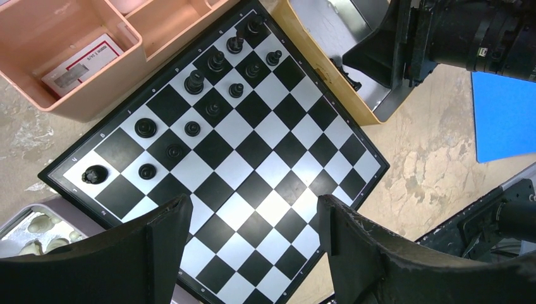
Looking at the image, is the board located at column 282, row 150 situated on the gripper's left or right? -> Right
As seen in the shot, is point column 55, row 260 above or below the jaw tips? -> Below
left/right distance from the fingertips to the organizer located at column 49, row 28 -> Left by 16.8 centimeters
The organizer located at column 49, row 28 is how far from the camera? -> About 21.2 centimeters
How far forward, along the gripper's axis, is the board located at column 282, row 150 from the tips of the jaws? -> About 13.6 centimeters
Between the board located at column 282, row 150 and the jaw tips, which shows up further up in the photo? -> The board located at column 282, row 150
